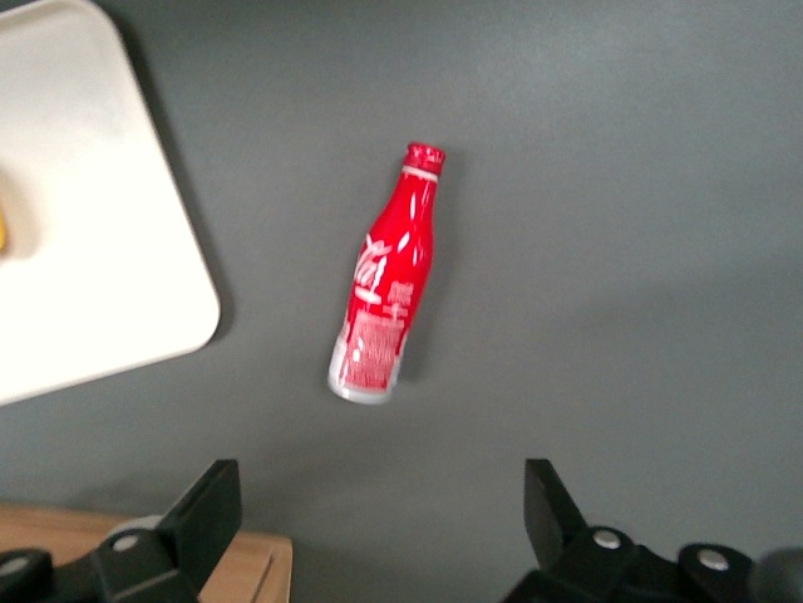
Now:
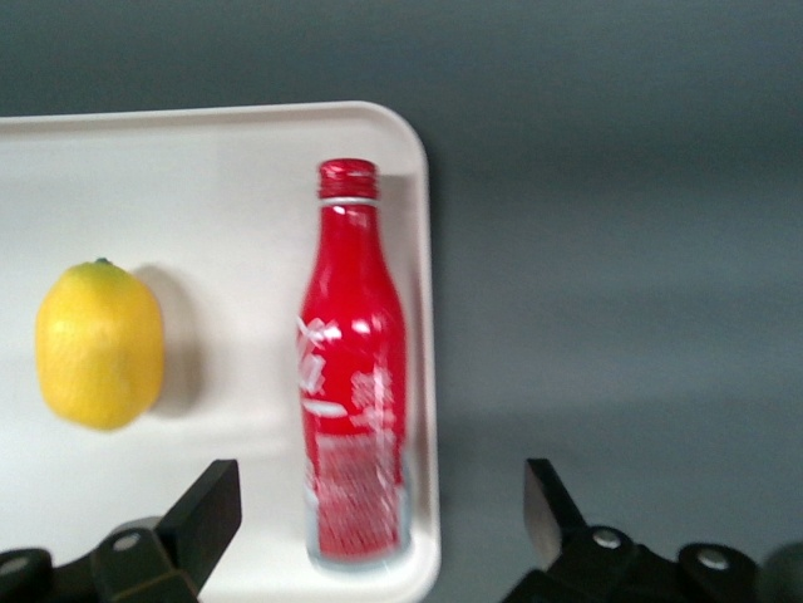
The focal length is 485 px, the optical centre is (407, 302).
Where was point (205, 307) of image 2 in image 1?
[12, 178]
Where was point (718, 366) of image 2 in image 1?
[375, 128]
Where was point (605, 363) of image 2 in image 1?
[294, 147]
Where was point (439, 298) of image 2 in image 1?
[167, 130]
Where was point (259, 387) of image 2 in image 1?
[68, 225]
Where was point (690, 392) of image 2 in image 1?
[361, 153]
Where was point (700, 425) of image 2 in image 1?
[375, 175]
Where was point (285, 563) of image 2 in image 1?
[128, 342]
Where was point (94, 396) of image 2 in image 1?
out of view
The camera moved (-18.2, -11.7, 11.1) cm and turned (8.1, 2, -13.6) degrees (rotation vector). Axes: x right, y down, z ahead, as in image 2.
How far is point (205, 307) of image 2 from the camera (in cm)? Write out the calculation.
In image 1: (12, 178)
Lens distortion: small
With the camera's turn undone = (12, 178) rotated by (-8.1, -2, 13.6) degrees = (32, 157)
Shift in x = 32 − 205 = -173 px
Pixels from centre = 32 − 407 = -375 px
Depth = (focal length × move right − pixels from centre × move ahead) / shift = (485 × (-18.2) − (-375) × 11.1) / (-173) = (-8827 − (-4162.5)) / (-173) = -4664.5 / (-173) = 27.0 cm
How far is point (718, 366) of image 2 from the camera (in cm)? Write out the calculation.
In image 1: (375, 128)
Lens distortion: small
With the camera's turn undone = (375, 128) rotated by (-8.1, -2, 13.6) degrees = (392, 197)
Shift in x = 392 − 718 = -326 px
Pixels from centre = 392 − 407 = -15 px
Depth = (focal length × move right − pixels from centre × move ahead) / shift = (485 × (-18.2) − (-15) × 11.1) / (-326) = (-8827 − (-166.5)) / (-326) = -8660.5 / (-326) = 26.6 cm
